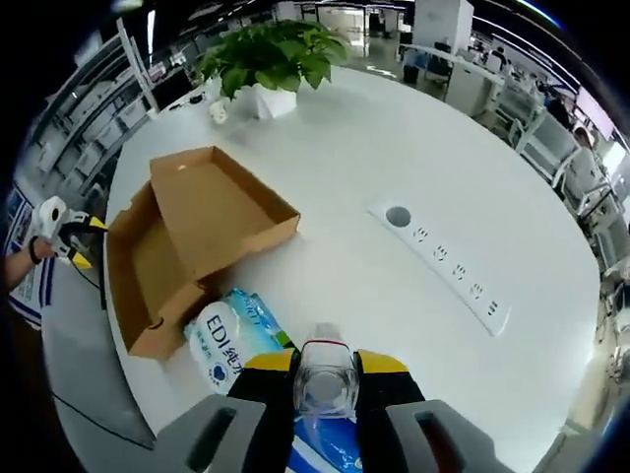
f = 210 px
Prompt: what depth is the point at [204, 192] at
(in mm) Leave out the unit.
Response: 309

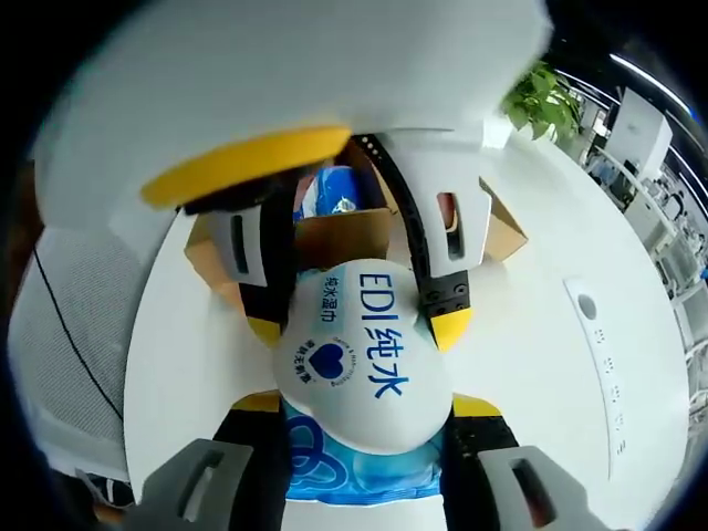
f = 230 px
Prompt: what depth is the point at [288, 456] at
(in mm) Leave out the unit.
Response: 63

